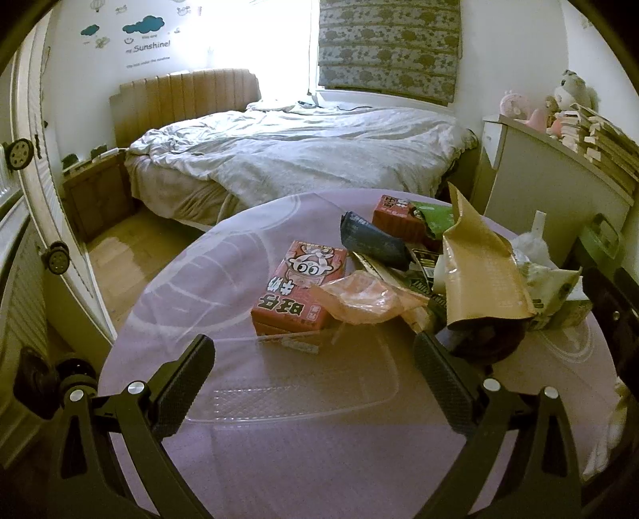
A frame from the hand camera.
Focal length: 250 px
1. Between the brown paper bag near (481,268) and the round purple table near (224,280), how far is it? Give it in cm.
About 20.9 cm
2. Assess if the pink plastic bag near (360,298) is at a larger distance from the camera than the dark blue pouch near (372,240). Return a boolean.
False
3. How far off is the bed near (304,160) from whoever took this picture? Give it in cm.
About 65.1 cm
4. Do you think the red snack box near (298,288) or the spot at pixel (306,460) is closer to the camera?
The spot at pixel (306,460)
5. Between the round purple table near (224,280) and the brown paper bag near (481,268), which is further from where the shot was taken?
The round purple table
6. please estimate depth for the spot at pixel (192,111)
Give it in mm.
About 1752 mm
